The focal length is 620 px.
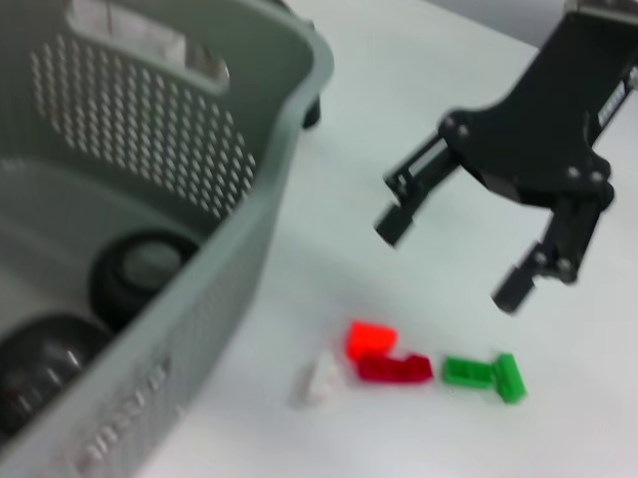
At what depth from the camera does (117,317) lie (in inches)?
13.79

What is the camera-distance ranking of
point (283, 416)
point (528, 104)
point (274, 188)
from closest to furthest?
1. point (274, 188)
2. point (528, 104)
3. point (283, 416)

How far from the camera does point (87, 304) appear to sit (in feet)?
1.303

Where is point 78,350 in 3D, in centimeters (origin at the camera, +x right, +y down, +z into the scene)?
(-11.6, 5.4, 30.4)

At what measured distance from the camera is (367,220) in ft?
1.639

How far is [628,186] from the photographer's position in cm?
59.8

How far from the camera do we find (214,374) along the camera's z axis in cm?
38.3

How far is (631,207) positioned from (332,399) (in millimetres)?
360

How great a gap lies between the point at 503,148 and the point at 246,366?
0.661 feet

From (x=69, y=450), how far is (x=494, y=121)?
24.5cm

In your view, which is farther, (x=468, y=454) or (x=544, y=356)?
(x=544, y=356)

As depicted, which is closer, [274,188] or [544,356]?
[274,188]

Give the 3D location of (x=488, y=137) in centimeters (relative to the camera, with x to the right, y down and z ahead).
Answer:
(8.7, -5.2, 32.0)

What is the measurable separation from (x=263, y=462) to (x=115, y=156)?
0.230 meters

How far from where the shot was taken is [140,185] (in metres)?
0.445

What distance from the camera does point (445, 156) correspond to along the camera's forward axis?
34.3 centimetres

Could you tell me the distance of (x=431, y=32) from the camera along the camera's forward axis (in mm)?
727

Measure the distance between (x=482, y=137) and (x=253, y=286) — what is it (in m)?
0.160

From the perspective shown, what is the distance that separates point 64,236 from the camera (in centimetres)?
42.8

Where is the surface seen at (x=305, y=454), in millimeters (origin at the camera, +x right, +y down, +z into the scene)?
(-8, 125, 361)

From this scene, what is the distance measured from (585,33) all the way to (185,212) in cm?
27.3

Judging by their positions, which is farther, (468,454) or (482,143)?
(468,454)

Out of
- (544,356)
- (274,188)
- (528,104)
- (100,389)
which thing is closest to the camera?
(100,389)
